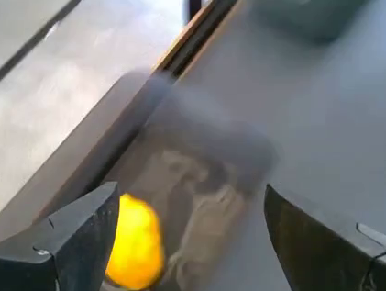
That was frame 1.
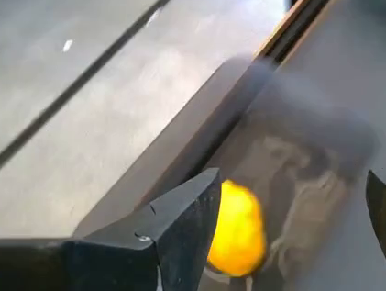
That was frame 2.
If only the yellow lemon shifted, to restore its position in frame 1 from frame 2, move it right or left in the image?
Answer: left
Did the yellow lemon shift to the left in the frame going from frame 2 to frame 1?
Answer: yes
